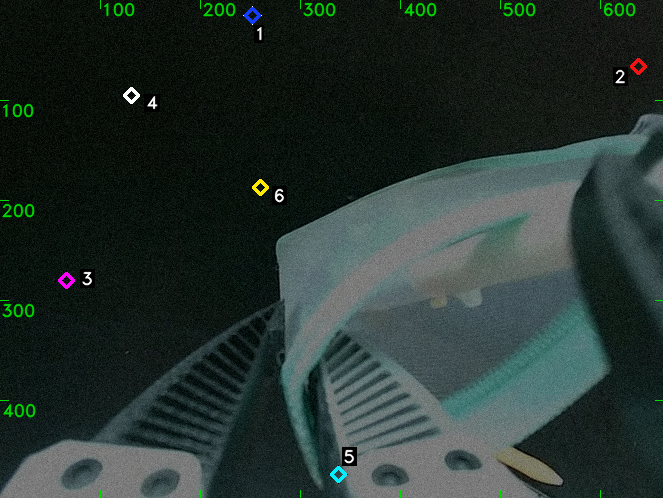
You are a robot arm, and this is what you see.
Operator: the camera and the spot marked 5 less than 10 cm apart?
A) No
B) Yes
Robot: B
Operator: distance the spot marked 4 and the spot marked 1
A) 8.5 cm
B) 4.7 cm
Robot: A
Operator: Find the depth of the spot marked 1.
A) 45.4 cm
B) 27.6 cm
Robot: B
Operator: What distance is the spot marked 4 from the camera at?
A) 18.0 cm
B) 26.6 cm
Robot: B
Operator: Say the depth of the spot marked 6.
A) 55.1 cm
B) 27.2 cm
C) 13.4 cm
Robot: B
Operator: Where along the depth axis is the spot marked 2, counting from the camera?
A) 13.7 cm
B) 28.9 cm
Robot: B
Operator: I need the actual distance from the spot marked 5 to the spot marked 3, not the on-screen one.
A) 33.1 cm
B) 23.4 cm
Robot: B
